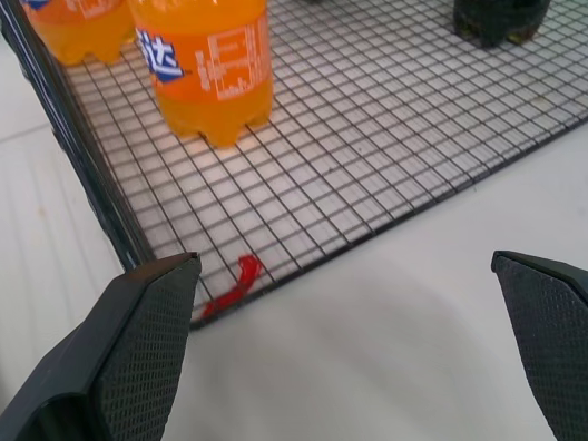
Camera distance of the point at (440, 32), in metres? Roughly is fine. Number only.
0.31

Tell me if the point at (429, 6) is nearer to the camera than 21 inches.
Yes.

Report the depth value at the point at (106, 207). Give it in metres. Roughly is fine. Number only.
0.10

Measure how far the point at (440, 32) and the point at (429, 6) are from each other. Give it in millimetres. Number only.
41

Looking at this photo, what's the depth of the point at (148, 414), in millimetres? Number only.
73

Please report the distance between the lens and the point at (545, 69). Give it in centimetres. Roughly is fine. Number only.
28

